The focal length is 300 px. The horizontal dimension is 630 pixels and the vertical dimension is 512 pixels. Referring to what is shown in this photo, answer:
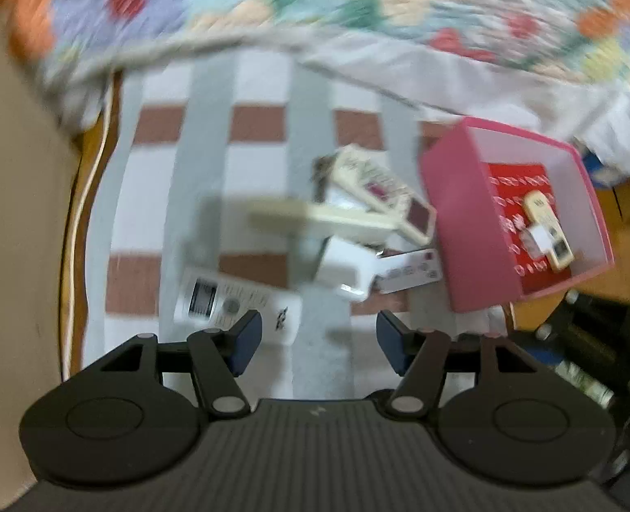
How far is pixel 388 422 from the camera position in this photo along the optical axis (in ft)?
0.18

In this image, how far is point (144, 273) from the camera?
28.5cm

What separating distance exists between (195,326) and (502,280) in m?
0.30

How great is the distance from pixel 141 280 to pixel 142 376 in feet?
0.84

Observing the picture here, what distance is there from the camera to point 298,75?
367 mm

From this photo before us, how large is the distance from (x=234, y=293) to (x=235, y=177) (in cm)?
13.5

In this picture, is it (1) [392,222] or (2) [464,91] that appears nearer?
(1) [392,222]

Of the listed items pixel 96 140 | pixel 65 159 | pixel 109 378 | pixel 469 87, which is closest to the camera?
pixel 109 378

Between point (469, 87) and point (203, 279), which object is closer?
point (203, 279)

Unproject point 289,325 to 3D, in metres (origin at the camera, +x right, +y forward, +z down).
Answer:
(-0.024, 0.287, 0.066)

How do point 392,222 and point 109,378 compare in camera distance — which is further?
point 392,222

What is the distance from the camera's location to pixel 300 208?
27.7 cm

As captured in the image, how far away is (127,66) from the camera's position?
28.4cm

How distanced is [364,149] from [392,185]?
82 millimetres

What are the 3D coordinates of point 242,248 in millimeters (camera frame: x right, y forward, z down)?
(-75, 313, -8)

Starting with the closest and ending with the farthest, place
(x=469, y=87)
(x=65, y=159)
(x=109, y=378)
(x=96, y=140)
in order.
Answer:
(x=109, y=378), (x=65, y=159), (x=96, y=140), (x=469, y=87)

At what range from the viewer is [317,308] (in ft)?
1.02

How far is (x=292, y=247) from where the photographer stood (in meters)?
0.32

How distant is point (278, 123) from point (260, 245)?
164 millimetres

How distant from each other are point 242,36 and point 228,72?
0.189 ft

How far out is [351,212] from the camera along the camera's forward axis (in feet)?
0.92

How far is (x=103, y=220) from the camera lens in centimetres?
28.9

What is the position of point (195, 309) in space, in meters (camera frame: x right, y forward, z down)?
(-0.114, 0.273, 0.051)
